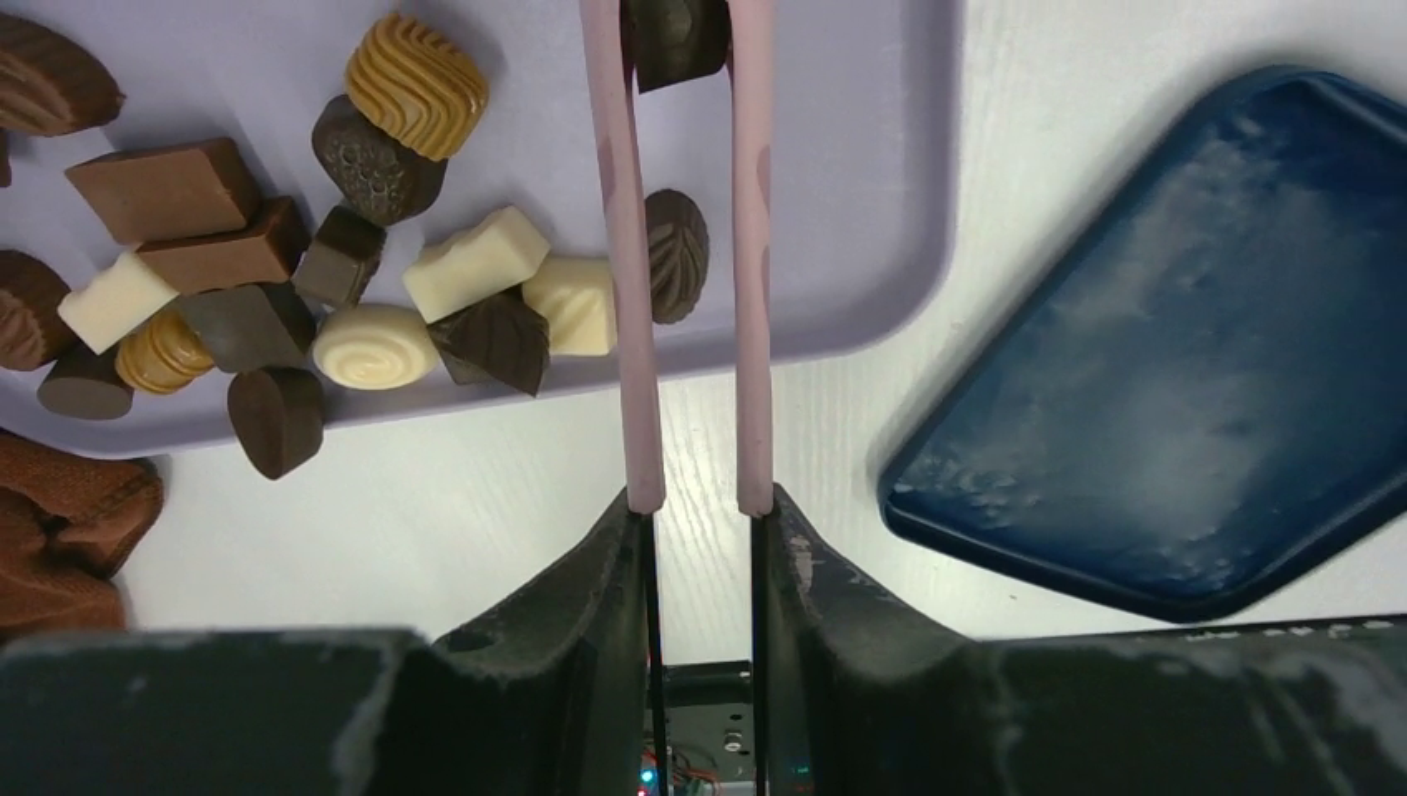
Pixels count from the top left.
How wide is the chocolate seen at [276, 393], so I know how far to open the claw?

Probably around 2.8 centimeters.

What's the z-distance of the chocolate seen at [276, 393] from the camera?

Its depth is about 20.9 centimeters.

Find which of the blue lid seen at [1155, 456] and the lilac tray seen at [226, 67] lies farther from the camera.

The blue lid is farther.

